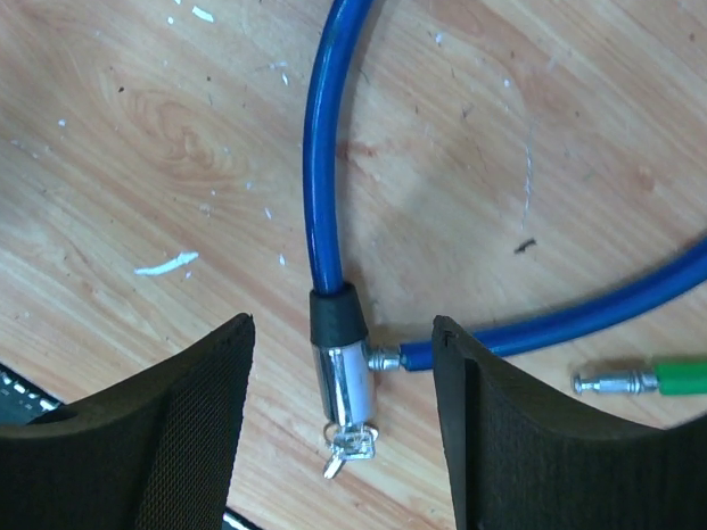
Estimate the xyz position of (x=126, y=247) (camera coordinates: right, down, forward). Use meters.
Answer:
(-0.103, -0.008, 0.225)

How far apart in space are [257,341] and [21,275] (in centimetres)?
12.1

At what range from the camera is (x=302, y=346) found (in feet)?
0.753

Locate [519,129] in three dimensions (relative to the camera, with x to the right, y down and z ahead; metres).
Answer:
(0.062, -0.051, 0.180)

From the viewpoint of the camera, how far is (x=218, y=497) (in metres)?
0.111

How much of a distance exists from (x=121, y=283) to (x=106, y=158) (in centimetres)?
5.9

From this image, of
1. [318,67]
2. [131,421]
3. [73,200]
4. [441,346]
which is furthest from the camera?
[73,200]

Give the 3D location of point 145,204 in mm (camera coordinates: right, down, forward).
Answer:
(-91, -27, 215)

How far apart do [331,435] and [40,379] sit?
0.159 metres

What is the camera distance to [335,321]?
0.645ft

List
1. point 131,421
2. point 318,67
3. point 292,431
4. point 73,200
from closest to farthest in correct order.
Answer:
point 131,421
point 318,67
point 73,200
point 292,431

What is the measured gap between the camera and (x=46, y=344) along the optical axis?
0.253m

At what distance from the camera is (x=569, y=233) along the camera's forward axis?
0.191 metres

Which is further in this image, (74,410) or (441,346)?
(441,346)

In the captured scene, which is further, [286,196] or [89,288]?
[89,288]

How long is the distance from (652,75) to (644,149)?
0.026 m

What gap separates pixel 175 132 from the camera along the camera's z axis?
0.661 ft

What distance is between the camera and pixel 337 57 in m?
0.170

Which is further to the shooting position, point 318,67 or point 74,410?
point 318,67

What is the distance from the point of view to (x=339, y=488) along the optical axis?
0.845 feet

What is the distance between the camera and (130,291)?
0.766 ft

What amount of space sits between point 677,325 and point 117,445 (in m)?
0.212

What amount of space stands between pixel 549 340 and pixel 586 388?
0.031 meters
